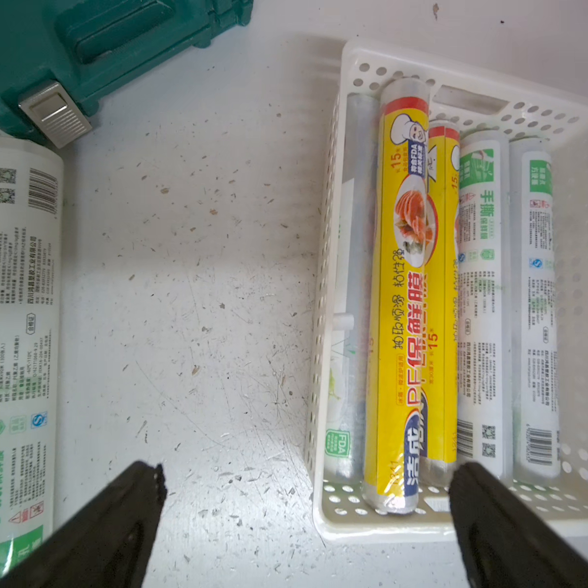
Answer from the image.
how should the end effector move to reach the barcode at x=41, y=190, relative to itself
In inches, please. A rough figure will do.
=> 8 inches left, 2 inches up, 7 inches forward
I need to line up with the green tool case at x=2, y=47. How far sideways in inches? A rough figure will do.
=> 8 inches left
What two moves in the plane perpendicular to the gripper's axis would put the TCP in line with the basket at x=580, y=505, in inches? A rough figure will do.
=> 9 inches right, 7 inches down
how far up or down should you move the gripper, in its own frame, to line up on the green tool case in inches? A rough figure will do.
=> 5 inches up
